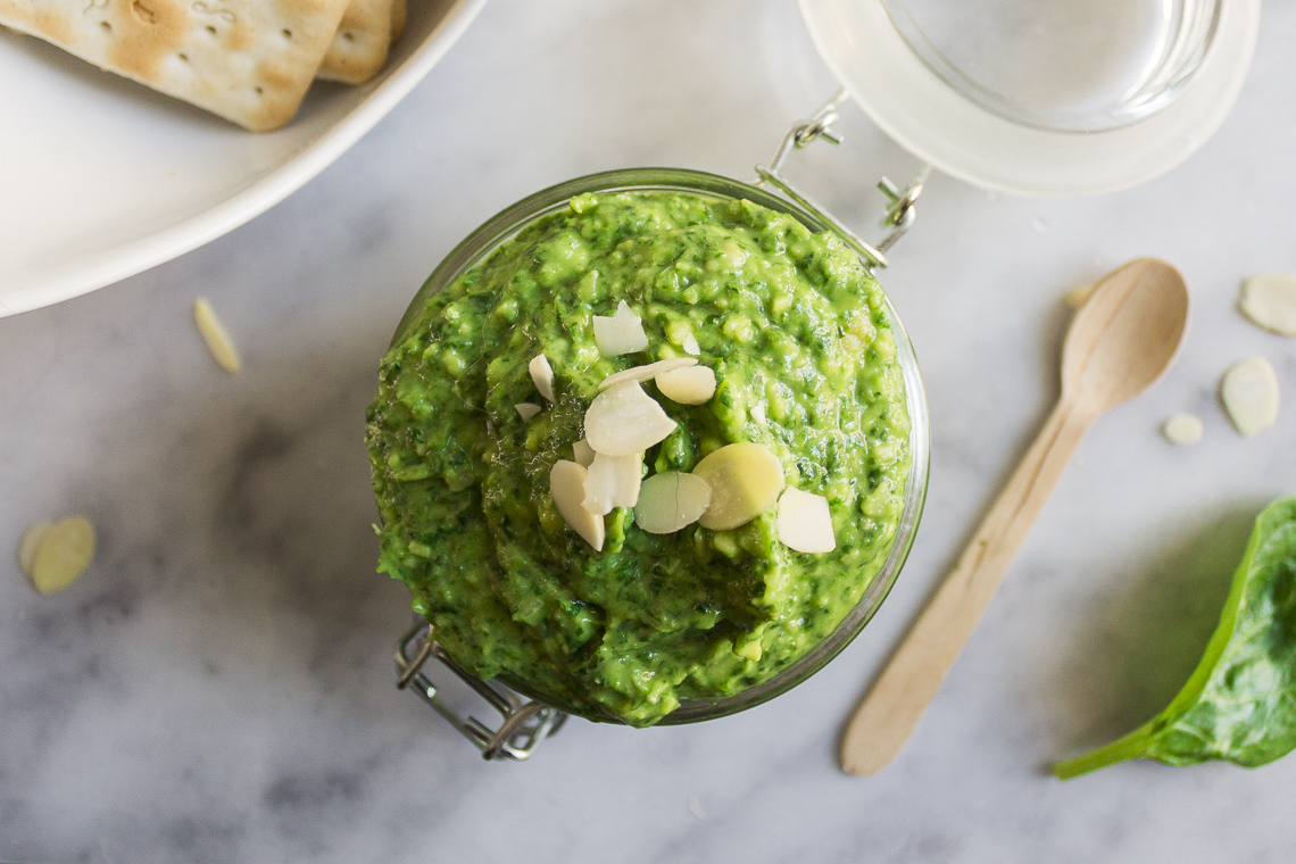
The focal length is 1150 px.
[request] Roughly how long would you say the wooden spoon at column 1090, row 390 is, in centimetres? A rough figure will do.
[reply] Around 12 centimetres.
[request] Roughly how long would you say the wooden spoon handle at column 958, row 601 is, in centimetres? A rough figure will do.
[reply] Around 9 centimetres.
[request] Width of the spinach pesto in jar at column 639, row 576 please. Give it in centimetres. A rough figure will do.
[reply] Around 8 centimetres.
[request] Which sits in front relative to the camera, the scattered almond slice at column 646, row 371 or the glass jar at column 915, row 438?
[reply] The scattered almond slice.
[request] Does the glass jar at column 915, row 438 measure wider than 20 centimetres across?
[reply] No.
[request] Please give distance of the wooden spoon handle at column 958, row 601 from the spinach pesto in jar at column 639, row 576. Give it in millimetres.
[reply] Around 94 millimetres.
